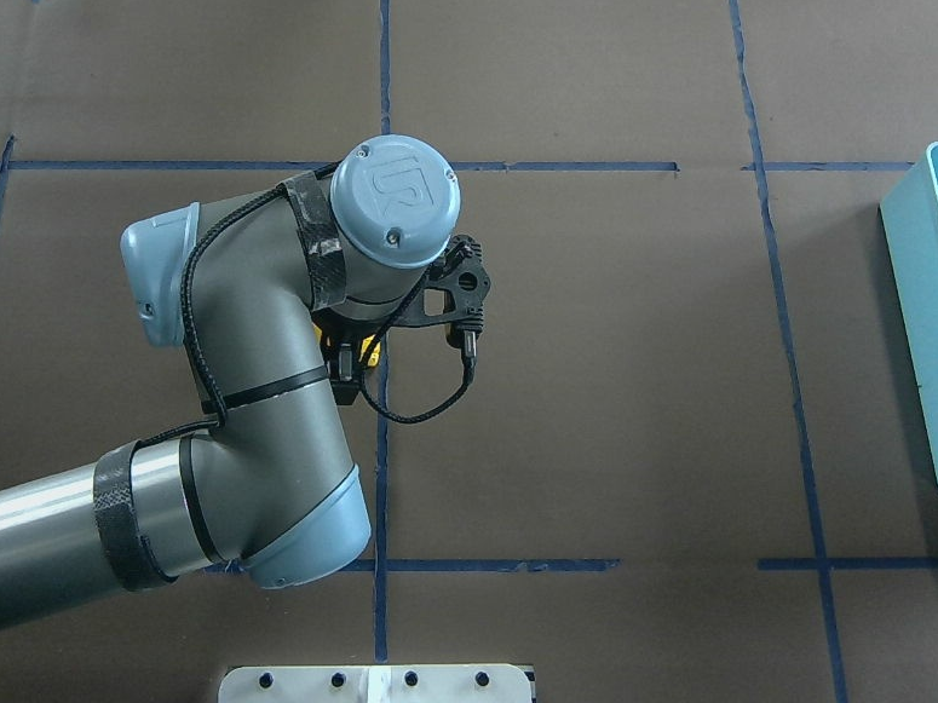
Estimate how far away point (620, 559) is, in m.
0.762
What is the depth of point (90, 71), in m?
0.935
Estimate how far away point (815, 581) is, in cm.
75.9
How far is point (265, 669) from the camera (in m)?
0.718
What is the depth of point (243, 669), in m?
0.717
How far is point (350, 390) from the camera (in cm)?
67.0
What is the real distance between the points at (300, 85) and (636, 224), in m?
0.392
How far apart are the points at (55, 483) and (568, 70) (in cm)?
68.9
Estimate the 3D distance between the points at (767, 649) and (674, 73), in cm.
58.6
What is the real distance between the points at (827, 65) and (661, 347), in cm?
39.1
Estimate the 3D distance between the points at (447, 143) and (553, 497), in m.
0.380
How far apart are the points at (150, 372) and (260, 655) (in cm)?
27.7
